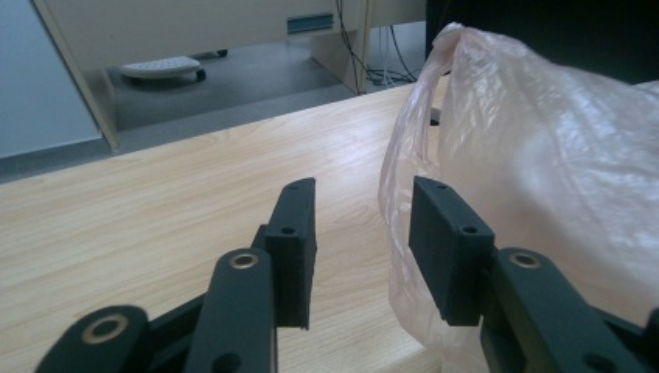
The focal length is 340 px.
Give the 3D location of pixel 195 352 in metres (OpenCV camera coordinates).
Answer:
(-0.020, 0.025, 0.049)

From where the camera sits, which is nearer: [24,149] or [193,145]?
[193,145]

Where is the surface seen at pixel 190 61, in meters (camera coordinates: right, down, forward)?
(-0.718, -0.646, 1.739)

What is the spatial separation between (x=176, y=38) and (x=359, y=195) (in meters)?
1.208

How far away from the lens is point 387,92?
1.556 ft

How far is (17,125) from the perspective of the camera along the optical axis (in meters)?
1.130

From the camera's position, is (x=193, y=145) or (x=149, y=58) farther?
(x=149, y=58)

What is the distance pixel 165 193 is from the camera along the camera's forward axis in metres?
0.312

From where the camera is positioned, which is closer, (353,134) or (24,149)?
(353,134)

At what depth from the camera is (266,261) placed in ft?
0.230

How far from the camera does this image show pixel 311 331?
0.218 m

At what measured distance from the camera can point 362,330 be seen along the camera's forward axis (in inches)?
8.63

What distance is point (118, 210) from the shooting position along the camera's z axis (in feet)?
0.963

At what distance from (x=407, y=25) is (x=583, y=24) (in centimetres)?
107.1

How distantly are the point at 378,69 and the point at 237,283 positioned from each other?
75.88 inches

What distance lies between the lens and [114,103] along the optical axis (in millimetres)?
1579

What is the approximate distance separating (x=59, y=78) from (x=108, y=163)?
3.514ft
